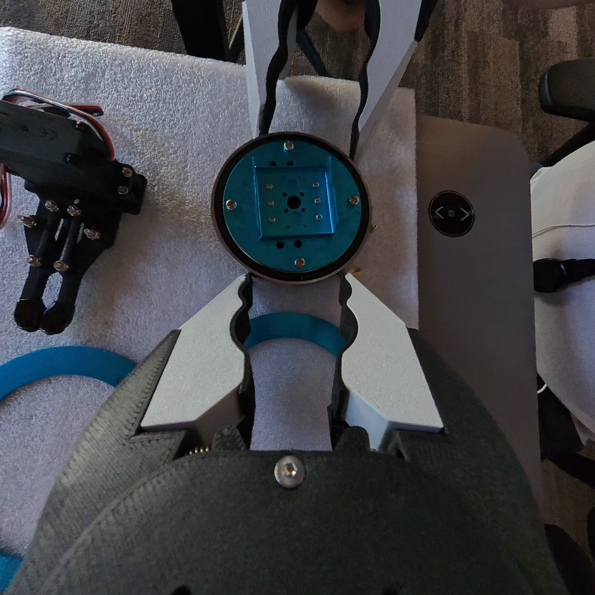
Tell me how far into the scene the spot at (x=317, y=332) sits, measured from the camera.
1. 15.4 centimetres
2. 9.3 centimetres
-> 1. 15.4 centimetres
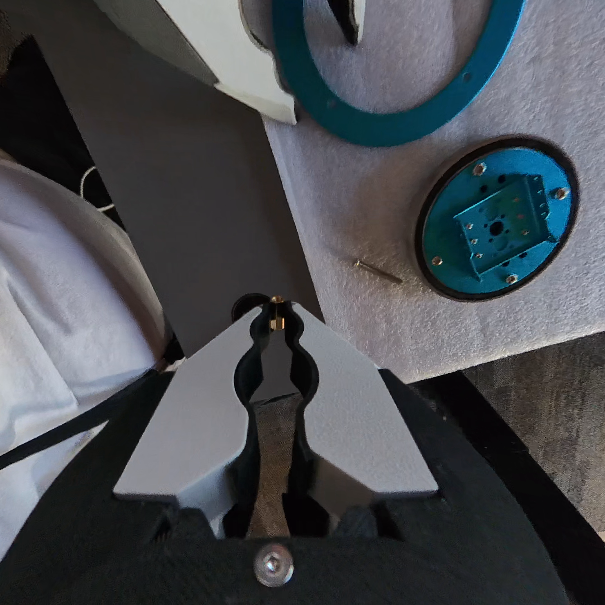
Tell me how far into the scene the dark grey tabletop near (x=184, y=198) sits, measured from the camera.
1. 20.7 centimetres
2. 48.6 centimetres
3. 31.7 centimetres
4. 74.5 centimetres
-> 1. 20.7 centimetres
